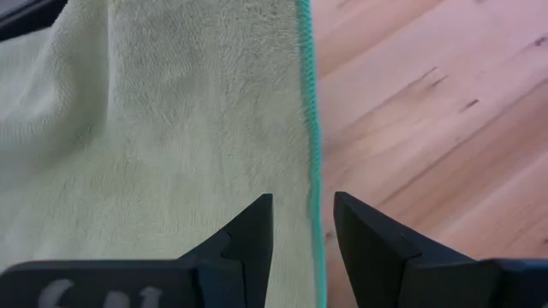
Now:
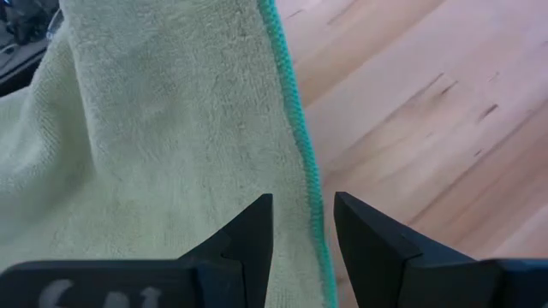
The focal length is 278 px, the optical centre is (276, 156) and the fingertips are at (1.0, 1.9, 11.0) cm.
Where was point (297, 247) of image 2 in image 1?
[295, 219]
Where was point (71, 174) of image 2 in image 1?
[82, 128]
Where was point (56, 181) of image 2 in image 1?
[65, 134]
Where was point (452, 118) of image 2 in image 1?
[439, 107]
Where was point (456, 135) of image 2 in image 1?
[441, 122]
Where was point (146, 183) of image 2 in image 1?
[157, 144]
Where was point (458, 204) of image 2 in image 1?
[434, 181]
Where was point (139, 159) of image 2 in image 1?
[153, 120]
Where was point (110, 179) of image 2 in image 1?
[122, 136]
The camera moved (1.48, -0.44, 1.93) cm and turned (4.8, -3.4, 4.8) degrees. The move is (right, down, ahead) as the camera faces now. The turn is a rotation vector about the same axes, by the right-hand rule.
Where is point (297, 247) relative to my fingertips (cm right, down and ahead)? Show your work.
Match in image 1: (295, 219)
Lens distortion: small
With the camera's turn undone = (295, 219) rotated by (-4.8, 3.4, -4.8) degrees = (319, 242)
Disparity in x = 319 − 297 = 22 px
Pixels from centre = 319 − 276 = 43 px
Depth = (focal length × move right − pixels from centre × move ahead) / disparity = (278 × 1.48 − 43 × 1.93) / 22 = (411.44 − 82.99) / 22 = 328.45 / 22 = 14.9 cm
Right of the camera = (x − centre x) × depth / focal length = (297 − 276) × 14.9 / 278 = 1.1 cm
Down from the camera = (y − centre y) × depth / focal length = (247 − 156) × 14.9 / 278 = 4.9 cm
Offset = (right, down, depth) − fingertips = (1.1, 4.9, 14.9) − (1.0, 1.9, 11.0) = (0.1, 3.0, 3.9) cm
Between the fingers? no
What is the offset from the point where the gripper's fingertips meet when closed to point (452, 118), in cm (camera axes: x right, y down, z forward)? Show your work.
Match in image 1: (439, 107)
Lens distortion: small
With the camera's turn undone = (439, 107) rotated by (-4.8, 3.4, -4.8) degrees = (456, 115)
Disparity in x = 456 − 452 = 4 px, too small to triangulate
Depth ≈ 16.5 cm
Right of the camera = (x − centre x) × depth / focal length = (452 − 276) × 16.5 / 278 = 10.4 cm
Down from the camera = (y − centre y) × depth / focal length = (118 − 156) × 16.5 / 278 = -2.3 cm
Offset = (right, down, depth) − fingertips = (10.4, -2.3, 16.5) − (1.0, 1.9, 11.0) = (9.4, -4.2, 5.5) cm
Between the fingers? no
